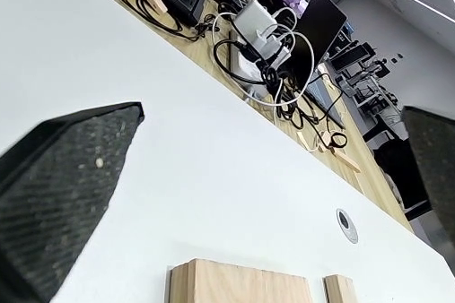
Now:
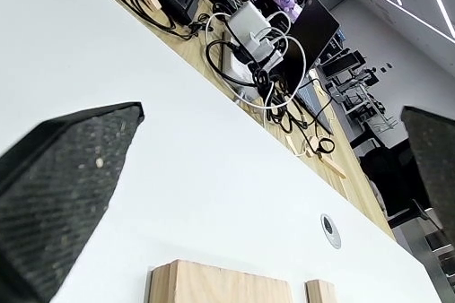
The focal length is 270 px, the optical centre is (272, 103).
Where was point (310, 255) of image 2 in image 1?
[327, 251]
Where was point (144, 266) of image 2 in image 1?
[163, 266]
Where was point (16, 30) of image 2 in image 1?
[28, 41]
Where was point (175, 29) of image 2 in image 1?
[182, 31]
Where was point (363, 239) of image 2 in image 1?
[380, 233]
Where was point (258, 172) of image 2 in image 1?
[270, 169]
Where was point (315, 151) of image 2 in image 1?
[327, 145]
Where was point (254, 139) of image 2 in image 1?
[265, 137]
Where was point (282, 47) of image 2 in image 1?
[289, 43]
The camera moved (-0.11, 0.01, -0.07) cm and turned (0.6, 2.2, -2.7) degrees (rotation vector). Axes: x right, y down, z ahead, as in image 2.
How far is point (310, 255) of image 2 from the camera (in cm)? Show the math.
In image 1: (327, 251)
Lens distortion: small
With the camera's turn undone = (327, 251) rotated by (-0.6, -2.2, 2.7) degrees = (310, 256)
Parallax in y = 256 - 255 = 1 px, too small to triangulate
Estimated depth ≈ 37.4 cm
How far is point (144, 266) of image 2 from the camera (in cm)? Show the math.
In image 1: (163, 266)
Lens distortion: small
With the camera's turn undone = (163, 266) rotated by (-0.6, -2.2, 2.7) degrees = (142, 267)
Parallax in x = 142 - 144 = -2 px, too small to triangulate
Estimated depth ≈ 19.0 cm
